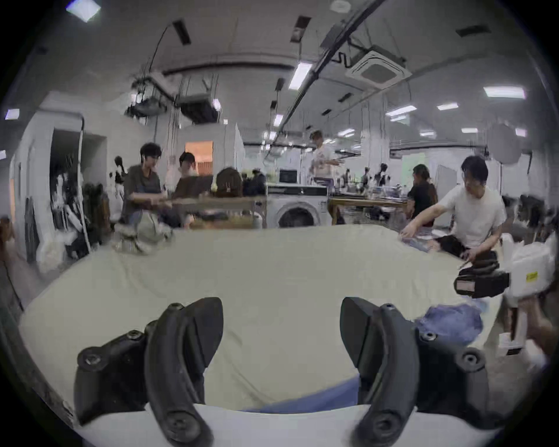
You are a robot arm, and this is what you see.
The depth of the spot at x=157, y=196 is 1266mm.
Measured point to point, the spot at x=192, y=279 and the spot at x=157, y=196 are 1233mm apart.
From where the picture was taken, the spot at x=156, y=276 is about 461mm away.
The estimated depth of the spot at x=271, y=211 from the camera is 1481mm.
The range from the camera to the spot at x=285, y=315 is 369mm.
